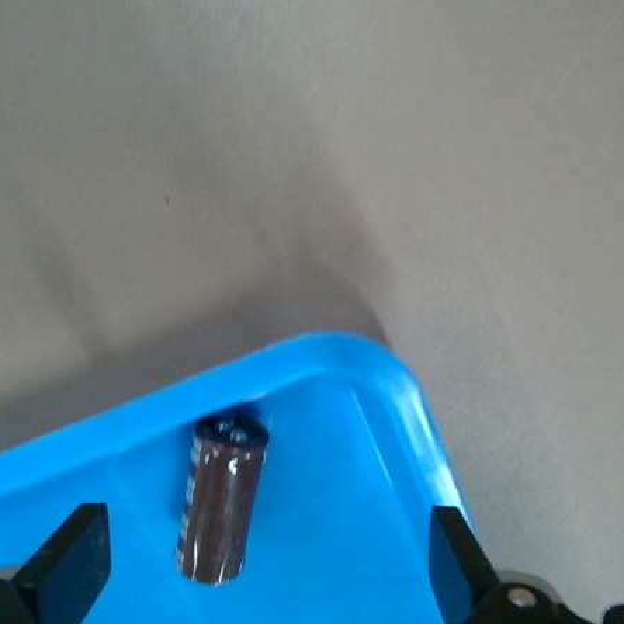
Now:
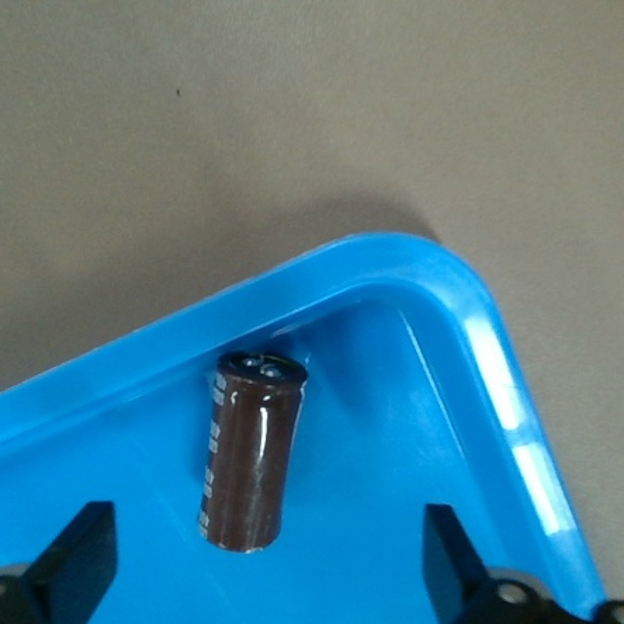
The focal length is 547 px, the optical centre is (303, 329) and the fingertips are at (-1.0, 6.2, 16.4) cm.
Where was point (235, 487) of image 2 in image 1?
[206, 532]
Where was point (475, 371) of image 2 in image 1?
[407, 446]
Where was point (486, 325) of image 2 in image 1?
[417, 409]
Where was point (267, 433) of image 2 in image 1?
[235, 487]
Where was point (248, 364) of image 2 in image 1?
[220, 429]
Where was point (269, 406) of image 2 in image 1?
[237, 466]
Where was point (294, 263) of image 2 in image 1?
[261, 352]
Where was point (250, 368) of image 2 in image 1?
[222, 433]
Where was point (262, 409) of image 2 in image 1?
[231, 469]
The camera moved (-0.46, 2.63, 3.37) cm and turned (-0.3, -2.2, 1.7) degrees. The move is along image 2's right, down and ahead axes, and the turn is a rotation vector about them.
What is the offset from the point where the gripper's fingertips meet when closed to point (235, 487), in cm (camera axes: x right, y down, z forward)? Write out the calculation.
Same point in image 1: (206, 532)
Lens distortion: small
Without the rotation = (206, 532) rotated by (0.3, 2.2, -1.7) degrees = (234, 530)
Shift in y = 530 - 487 = 43 px
Pixels from centre = 530 - 329 = 201 px
Depth = (focal length · move down - pixels from centre · move ahead) / shift = (547 · 2.63 - 201 · 3.37) / 43 = (1438.61 - 677.37) / 43 = 761.24 / 43 = 17.7 cm
Right of the camera = (x - centre x) · depth / focal length = (235 - 303) · 17.7 / 547 = -2.2 cm
Down from the camera = (y - centre y) · depth / focal length = (487 - 329) · 17.7 / 547 = 5.1 cm
Offset = (right, down, depth) - fingertips = (-2.2, 5.1, 17.7) - (-1.0, 6.2, 16.4) = (-1.2, -1.1, 1.3) cm
Between the fingers? maybe
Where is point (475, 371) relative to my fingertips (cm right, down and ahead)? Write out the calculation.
Same point in image 1: (407, 446)
Lens distortion: small
Without the rotation = (407, 446) rotated by (0.3, 2.2, -1.7) degrees = (432, 440)
Shift in y = 440 - 371 = 69 px
Pixels from centre = 440 - 329 = 111 px
Depth = (focal length · move down - pixels from centre · move ahead) / shift = (547 · 2.63 - 111 · 3.37) / 69 = (1438.61 - 374.07) / 69 = 1064.54 / 69 = 15.4 cm
Right of the camera = (x - centre x) · depth / focal length = (475 - 303) · 15.4 / 547 = 4.8 cm
Down from the camera = (y - centre y) · depth / focal length = (371 - 329) · 15.4 / 547 = 1.2 cm
Offset = (right, down, depth) - fingertips = (4.8, 1.2, 15.4) - (-1.0, 6.2, 16.4) = (5.8, -5.0, -1.0) cm
Between the fingers? no
